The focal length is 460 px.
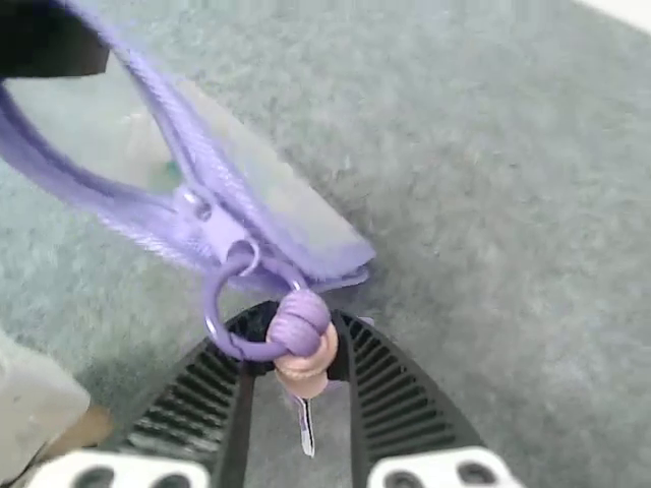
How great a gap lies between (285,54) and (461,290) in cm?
26.0

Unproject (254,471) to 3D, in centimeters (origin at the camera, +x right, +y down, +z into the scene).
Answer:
(-4.2, 11.8, 23.9)

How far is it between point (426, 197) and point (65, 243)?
251 millimetres

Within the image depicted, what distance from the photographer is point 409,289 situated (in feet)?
0.967

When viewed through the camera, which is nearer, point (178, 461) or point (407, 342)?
point (178, 461)

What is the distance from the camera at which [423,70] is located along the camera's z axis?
0.390 m

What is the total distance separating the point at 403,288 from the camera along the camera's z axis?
295mm

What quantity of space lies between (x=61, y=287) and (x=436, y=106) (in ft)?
0.991

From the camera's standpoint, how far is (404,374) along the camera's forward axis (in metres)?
0.103

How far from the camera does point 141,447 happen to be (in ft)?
0.256

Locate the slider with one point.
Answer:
(219,229)

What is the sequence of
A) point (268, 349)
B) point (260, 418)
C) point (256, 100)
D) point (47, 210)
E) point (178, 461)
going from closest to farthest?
1. point (178, 461)
2. point (268, 349)
3. point (260, 418)
4. point (47, 210)
5. point (256, 100)

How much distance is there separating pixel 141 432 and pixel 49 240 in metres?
0.285

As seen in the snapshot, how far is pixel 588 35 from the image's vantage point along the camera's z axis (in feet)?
1.314

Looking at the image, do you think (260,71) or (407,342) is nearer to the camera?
(407,342)

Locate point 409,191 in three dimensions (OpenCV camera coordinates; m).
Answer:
(0.054, -0.038, 0.332)

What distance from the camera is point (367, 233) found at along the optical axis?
313 mm

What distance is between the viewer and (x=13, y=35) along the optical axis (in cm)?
13.6
